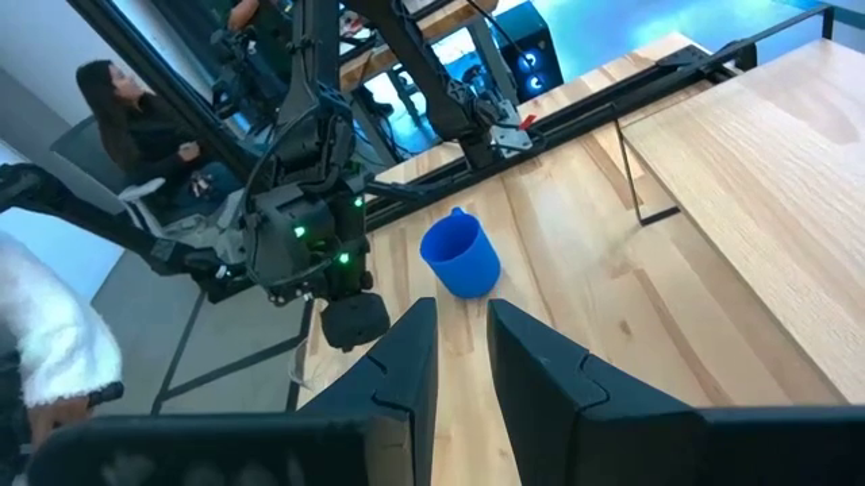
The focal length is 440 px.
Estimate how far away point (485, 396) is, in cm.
49.5
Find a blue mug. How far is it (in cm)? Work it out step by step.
Pixel: (457, 261)
Edges: (437, 221), (489, 290)
Size in pixels = √((489 − 437)² + (290 − 221)²) = 86 px
True size ≈ 11.5 cm
Distance = focal length × true size ÷ size in pixels = 440 × 11.5 ÷ 86 = 58.8 cm
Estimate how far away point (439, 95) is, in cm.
64.6
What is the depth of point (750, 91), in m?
0.410
